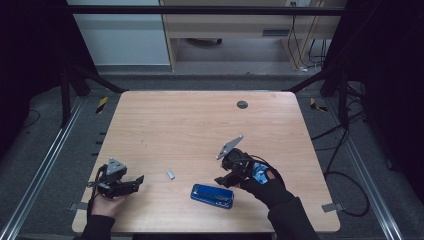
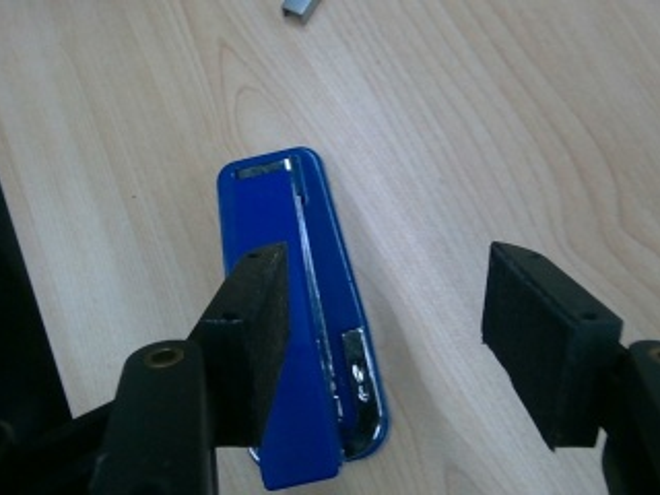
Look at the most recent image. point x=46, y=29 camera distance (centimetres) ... 24.6
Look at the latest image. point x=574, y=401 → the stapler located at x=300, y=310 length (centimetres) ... 10.8
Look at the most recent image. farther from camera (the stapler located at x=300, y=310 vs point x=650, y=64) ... point x=650, y=64
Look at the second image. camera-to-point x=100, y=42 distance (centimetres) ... 24.1
